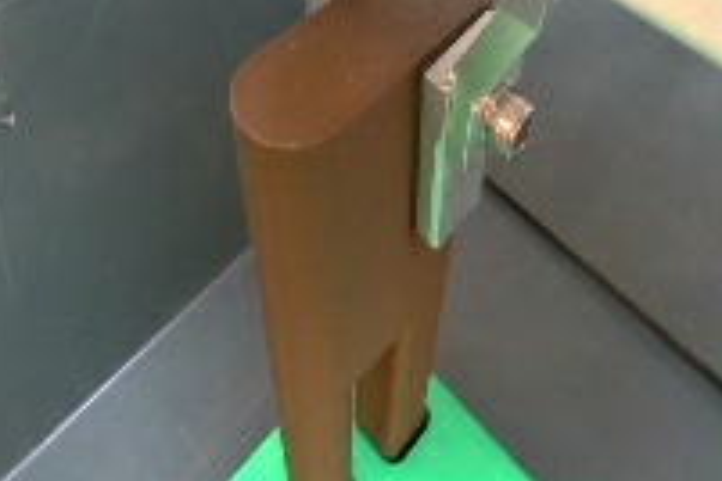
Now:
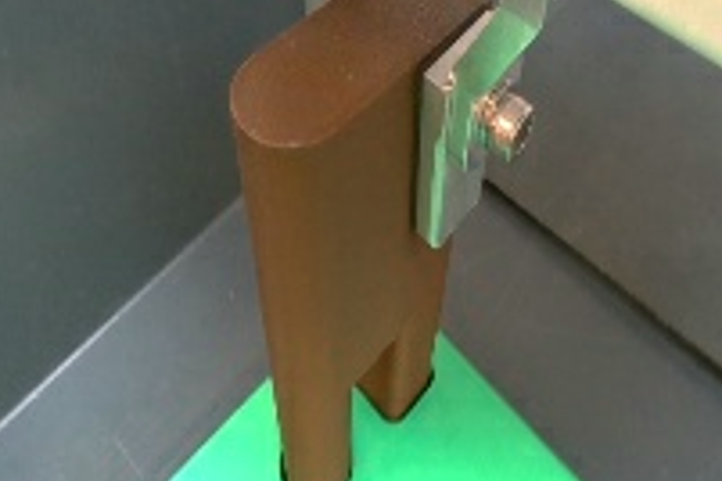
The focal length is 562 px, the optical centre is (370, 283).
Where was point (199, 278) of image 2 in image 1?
[250, 287]
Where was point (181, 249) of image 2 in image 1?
[233, 260]
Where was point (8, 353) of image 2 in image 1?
[84, 350]
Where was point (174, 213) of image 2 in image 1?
[228, 228]
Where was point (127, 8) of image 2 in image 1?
[197, 46]
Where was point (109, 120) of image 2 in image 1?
[177, 144]
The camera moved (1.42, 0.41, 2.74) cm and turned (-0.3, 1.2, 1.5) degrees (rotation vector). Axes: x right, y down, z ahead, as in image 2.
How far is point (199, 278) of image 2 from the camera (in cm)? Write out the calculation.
Match in image 1: (250, 287)
Lens distortion: small
Corrected for the turn = (250, 287) rotated by (0.3, -1.2, -1.5) degrees = (238, 287)
Parallax in x = 238 − 199 = 39 px
Pixels from centre = 238 − 370 = -132 px
Depth = (focal length × move right − pixels from centre × move ahead) / parallax = (562 × 1.42 − (-132) × 2.74) / 39 = (798.04 − (-361.68)) / 39 = 1159.72 / 39 = 29.7 cm
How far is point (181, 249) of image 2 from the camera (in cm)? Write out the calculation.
Match in image 1: (233, 260)
Lens distortion: small, but non-square pixels can throw off triangulation
Depth ≈ 30.8 cm
